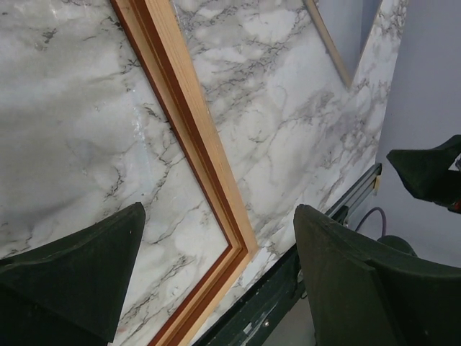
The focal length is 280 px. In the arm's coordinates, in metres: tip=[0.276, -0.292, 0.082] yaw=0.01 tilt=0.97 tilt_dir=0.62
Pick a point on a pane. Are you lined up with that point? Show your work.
Pane: pixel (90, 148)
Where the gripper would land if lowered straight down: (147, 181)
Offset right in the picture ≈ -0.033 m
Offset up in the picture ≈ 0.030 m
Picture right, in the arm's axes = (cos(yaw), sin(yaw)) = (cos(0.01), sin(0.01)) = (1.000, 0.010)
Picture up, in the arm's axes = (-sin(yaw), cos(yaw)) = (-0.010, 1.000)
Move = offset right × picture right + offset up × picture up = -0.033 × (1.000, 0.010) + 0.030 × (-0.010, 1.000) = (-0.033, 0.030) m
New position = tip + move = (0.276, -0.292) + (-0.033, 0.030) = (0.243, -0.262) m
Distance to move = √((-0.033)² + 0.030²) = 0.045 m
Lined up (within 0.02 m)? 0.045 ≥ 0.02, so no
